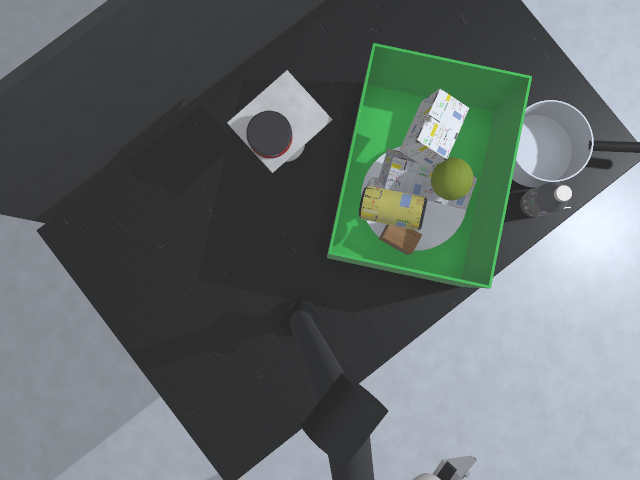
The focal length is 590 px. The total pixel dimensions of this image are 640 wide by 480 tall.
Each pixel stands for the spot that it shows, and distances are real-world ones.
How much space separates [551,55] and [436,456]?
4.156 ft

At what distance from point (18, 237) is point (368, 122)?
130.3 cm

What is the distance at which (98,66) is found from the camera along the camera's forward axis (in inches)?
38.89

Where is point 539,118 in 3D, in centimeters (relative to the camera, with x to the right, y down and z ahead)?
(48.5, -26.8, 131.2)

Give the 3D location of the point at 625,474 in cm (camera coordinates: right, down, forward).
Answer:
(98.6, 75.7, 191.6)

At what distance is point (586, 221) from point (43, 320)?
5.963ft

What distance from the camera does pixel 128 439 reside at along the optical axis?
6.294ft

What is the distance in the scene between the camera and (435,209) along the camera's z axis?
129.5cm

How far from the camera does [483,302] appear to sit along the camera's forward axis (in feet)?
6.40

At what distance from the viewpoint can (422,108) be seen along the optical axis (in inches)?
44.47

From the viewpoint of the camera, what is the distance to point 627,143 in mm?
1206

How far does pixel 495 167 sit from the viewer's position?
1.20 metres

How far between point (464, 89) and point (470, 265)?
363mm

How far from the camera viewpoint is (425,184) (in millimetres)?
1155

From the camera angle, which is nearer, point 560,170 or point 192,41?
point 192,41

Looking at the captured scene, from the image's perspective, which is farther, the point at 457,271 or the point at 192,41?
the point at 457,271

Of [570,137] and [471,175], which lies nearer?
[471,175]

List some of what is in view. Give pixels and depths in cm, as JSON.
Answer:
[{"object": "block", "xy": [400, 238], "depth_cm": 122.3}]
